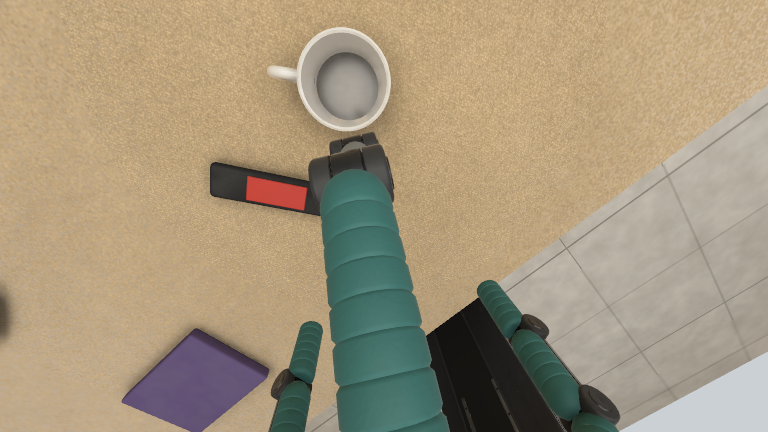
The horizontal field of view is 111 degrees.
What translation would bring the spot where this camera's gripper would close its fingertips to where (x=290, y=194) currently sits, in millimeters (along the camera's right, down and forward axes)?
(-134, -62, 204)

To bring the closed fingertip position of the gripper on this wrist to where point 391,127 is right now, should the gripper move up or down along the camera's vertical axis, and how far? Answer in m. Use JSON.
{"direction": "up", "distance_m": 0.154}

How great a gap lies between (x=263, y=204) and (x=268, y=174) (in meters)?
0.04

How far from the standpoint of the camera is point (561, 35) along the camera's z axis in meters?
0.35

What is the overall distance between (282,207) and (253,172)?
60mm

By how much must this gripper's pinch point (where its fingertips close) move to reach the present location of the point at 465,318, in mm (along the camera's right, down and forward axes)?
(268, 309, 721)

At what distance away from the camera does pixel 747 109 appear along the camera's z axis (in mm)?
1183

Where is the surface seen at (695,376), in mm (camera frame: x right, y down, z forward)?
(2218, 1143, 1917)

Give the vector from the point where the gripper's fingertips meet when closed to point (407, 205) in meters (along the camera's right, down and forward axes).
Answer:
(0.034, -0.048, 0.245)

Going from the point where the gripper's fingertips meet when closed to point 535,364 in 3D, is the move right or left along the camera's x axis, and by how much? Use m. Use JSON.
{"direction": "right", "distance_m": 0.069}

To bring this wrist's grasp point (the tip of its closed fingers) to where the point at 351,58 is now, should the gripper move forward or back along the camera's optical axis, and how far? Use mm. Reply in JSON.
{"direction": "forward", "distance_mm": 157}

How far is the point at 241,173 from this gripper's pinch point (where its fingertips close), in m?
0.29

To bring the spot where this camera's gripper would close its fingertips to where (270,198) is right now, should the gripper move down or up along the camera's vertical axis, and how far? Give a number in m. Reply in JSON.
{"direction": "up", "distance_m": 0.056}

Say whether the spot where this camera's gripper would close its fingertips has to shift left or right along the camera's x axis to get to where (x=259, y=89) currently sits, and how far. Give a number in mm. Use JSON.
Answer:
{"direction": "left", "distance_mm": 160}

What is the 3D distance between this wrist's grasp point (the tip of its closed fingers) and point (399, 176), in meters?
0.24

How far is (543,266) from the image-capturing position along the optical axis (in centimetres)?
141.8

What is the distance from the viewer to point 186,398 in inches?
19.88

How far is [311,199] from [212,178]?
0.13 meters

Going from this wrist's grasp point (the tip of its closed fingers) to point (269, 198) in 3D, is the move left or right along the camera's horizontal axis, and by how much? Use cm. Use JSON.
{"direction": "left", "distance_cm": 16.3}

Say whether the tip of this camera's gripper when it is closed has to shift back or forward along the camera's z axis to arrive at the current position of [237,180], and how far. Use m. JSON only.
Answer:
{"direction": "forward", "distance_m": 0.193}
